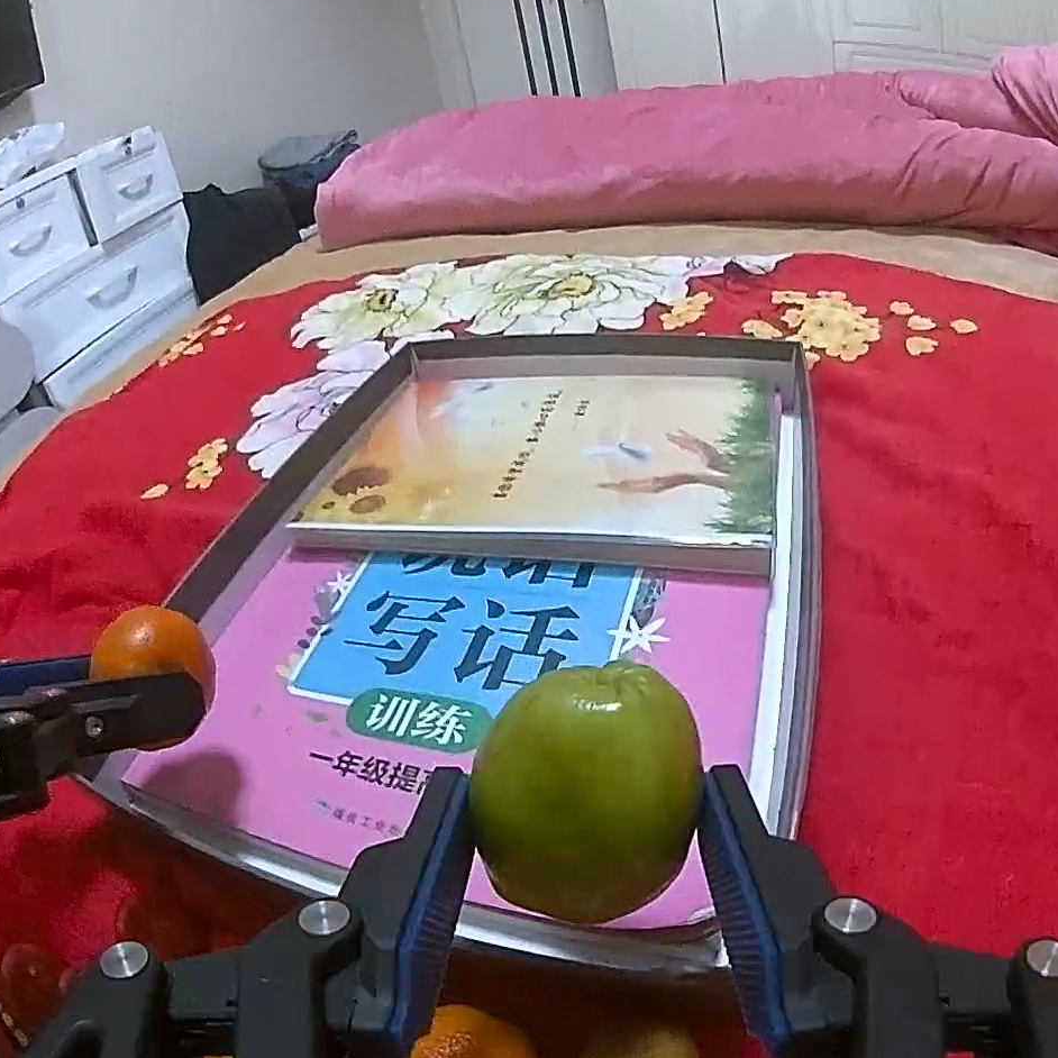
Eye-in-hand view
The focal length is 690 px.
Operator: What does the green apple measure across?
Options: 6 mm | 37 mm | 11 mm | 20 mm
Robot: 37 mm
